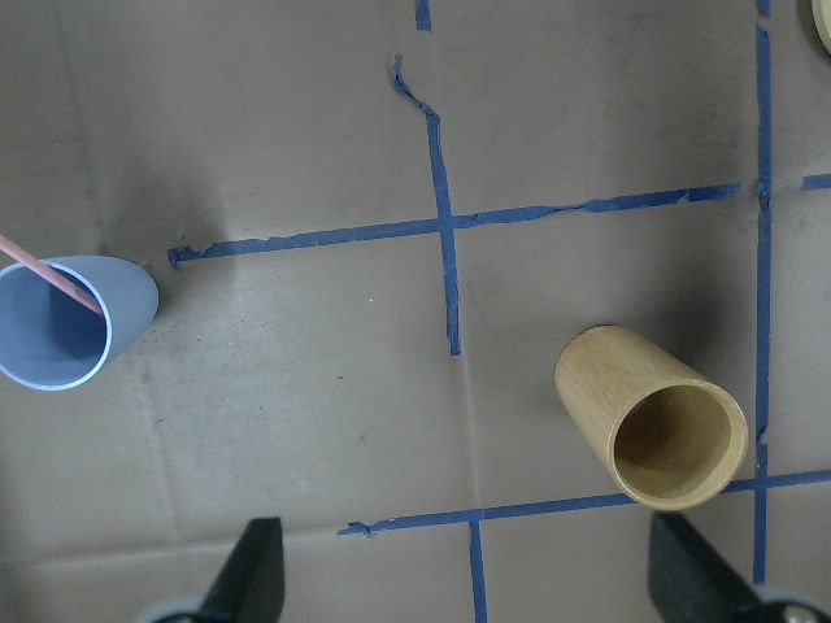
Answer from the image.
Prompt: What is the projected distance from the fingertips to the cup along the approach direction, in centimetres? Digits only.
Response: 25.0

Prompt: Side offset from my fingertips to the cup, in centimetres?
Response: 25.7 left

Prompt: How far do you have to raise or lower the gripper, in its own frame, to point straight at the cup, in centimetres?
Response: 2.6 up

